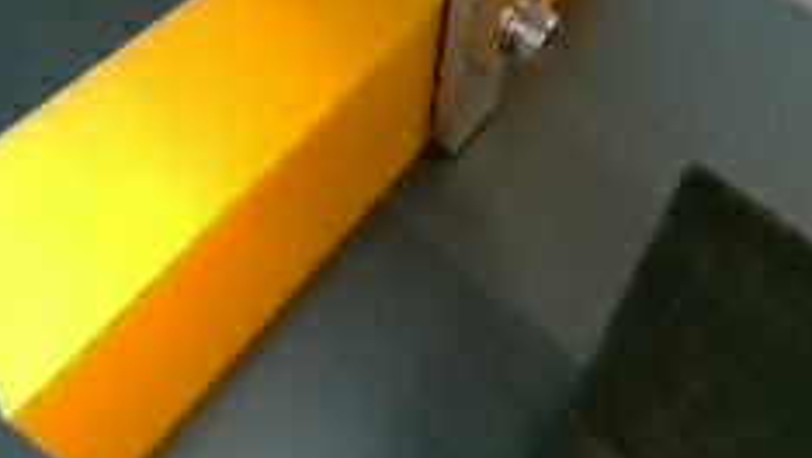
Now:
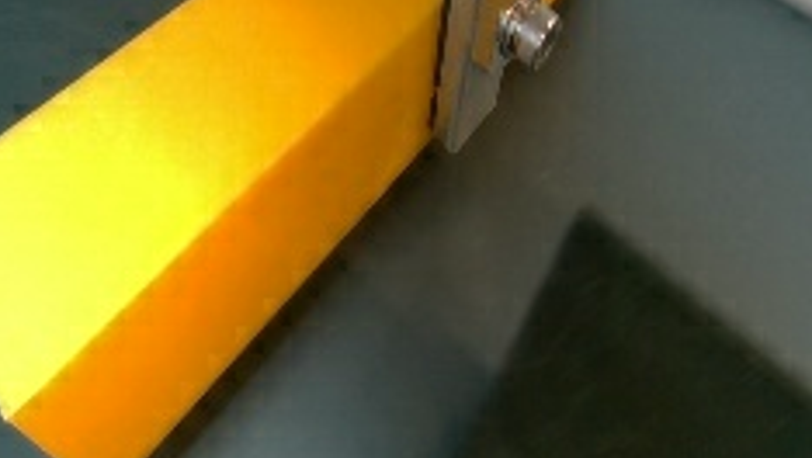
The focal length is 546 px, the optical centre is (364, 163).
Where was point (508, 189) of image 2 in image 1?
[580, 159]
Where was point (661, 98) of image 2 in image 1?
[743, 62]
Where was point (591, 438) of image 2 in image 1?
[712, 430]
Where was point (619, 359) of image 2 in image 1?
[747, 334]
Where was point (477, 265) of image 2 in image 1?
[551, 241]
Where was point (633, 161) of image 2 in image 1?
[718, 128]
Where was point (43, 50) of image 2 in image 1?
[72, 25]
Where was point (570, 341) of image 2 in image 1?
[683, 315]
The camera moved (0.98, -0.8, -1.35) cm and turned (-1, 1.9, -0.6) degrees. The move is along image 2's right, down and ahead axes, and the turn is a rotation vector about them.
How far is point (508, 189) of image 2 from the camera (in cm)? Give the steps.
In image 1: (580, 159)
Lens distortion: small
Corrected for the turn = (580, 159) rotated by (1, -1.9, 0.6) degrees = (559, 152)
Disparity in x = 559 - 508 = 51 px
Pixels from centre = 559 - 364 = 195 px
Depth = (focal length * move right - pixels from centre * move ahead) / disparity = (546 * 0.98 - 195 * (-1.35)) / 51 = (535.08 - (-263.25)) / 51 = 798.33 / 51 = 15.7 cm
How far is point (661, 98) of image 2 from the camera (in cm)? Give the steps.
In image 1: (743, 62)
Lens distortion: small, but non-square pixels can throw off triangulation
Estimated depth ~ 17.2 cm
